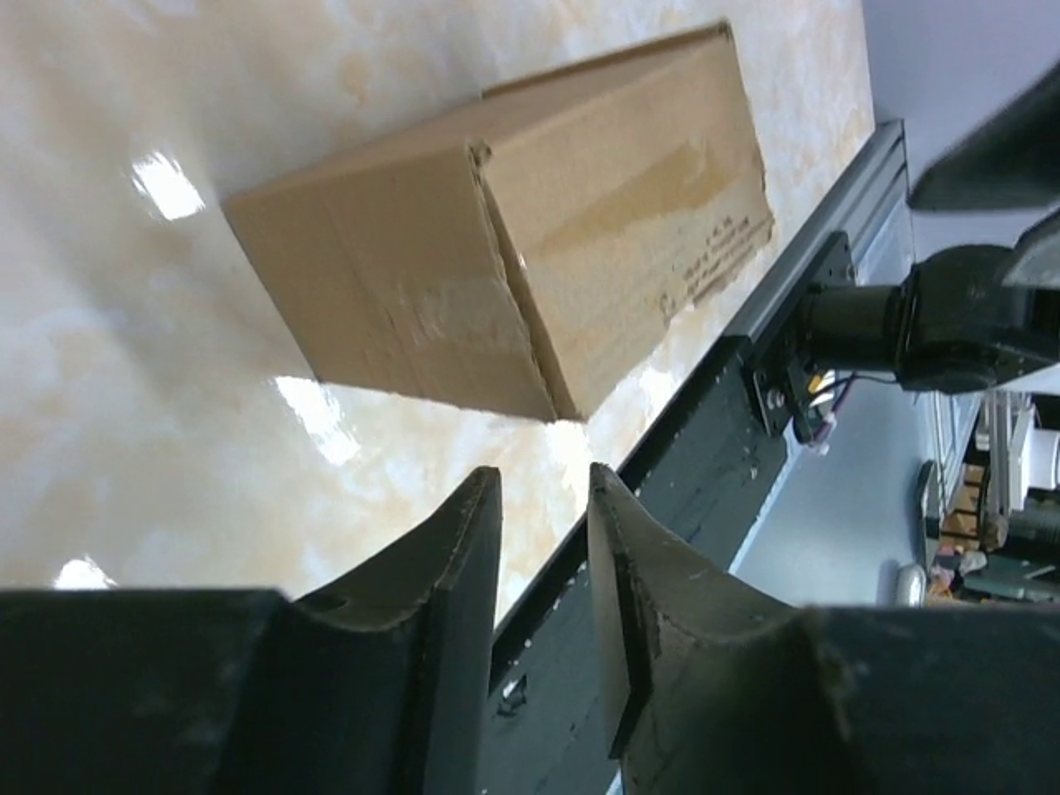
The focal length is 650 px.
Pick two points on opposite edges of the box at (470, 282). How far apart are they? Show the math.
True size ≈ 14.7 cm
Edges: (304, 351), (760, 162)
Apparent size = √((760 − 304)² + (351 − 162)²) = 494 px
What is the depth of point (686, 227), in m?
0.165
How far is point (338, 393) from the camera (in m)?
0.212
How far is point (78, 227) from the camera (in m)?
0.156
